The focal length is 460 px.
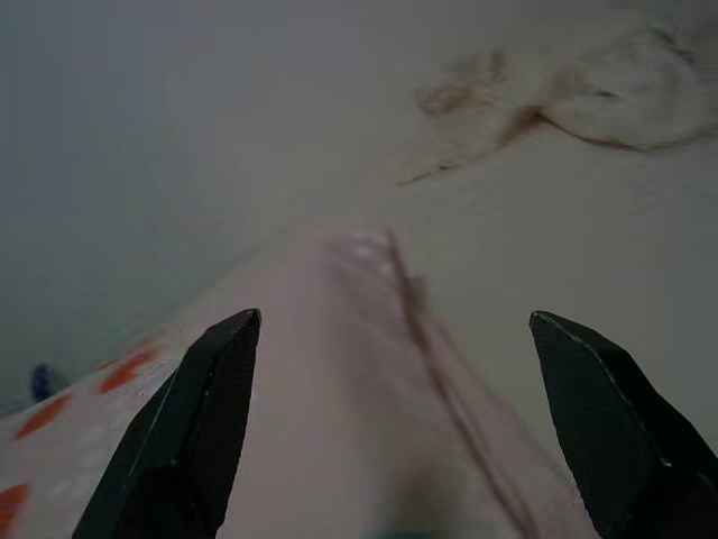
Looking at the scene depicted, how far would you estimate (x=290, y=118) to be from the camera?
2.810ft

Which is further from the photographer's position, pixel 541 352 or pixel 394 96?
pixel 394 96

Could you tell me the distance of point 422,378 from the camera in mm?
302

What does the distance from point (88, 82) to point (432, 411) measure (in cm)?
87.0

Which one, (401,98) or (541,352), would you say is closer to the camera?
(541,352)

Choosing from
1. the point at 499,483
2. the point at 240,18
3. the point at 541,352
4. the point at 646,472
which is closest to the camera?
the point at 646,472

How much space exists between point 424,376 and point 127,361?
0.213m

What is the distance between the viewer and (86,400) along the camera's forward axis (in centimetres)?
30.6

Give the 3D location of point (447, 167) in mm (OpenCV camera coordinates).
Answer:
(145, -167, 784)

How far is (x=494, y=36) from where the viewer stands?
2.830 ft

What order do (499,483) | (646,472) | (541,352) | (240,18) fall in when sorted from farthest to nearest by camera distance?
(240,18)
(499,483)
(541,352)
(646,472)

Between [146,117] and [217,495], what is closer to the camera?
[217,495]

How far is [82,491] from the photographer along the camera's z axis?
0.223 metres

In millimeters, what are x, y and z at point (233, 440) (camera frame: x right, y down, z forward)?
(-24, 33, 86)

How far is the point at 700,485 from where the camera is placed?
0.209 ft

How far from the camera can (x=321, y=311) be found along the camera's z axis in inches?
12.74

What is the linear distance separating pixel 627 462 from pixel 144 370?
0.291m

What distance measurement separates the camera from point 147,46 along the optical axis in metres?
0.811

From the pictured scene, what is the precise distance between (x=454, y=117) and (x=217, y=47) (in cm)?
46.4

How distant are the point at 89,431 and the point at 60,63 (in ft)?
2.649

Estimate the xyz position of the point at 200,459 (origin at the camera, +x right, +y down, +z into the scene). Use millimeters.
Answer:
(-25, 30, 71)

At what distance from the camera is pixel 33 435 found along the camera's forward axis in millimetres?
303

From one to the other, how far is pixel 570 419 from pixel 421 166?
2.599 feet
